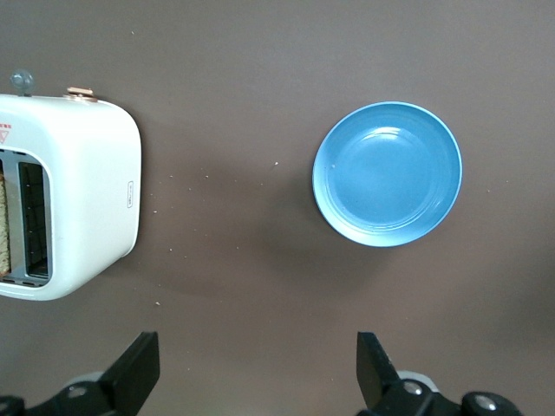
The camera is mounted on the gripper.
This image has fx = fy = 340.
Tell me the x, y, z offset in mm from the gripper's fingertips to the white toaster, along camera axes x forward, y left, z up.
(171, 201, 127)
